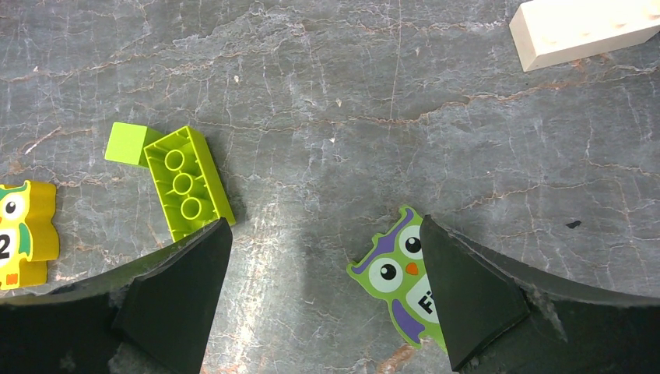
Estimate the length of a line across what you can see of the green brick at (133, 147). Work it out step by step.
Real size ≈ 2.5 cm
Endpoints: (130, 164), (138, 125)
Size in the image = √((138 − 130)² + (164 − 125)²) = 40 px
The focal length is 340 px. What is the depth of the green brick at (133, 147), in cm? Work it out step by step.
Distance = focal length × real size / size in the image = 340 × 2.5 / 40 = 21.2 cm
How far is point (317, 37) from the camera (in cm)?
21.9
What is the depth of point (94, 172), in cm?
23.4
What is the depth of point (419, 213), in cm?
19.2
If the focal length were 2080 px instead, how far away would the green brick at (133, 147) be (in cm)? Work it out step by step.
Distance = focal length × real size / size in the image = 2080 × 2.5 / 40 = 130.0 cm
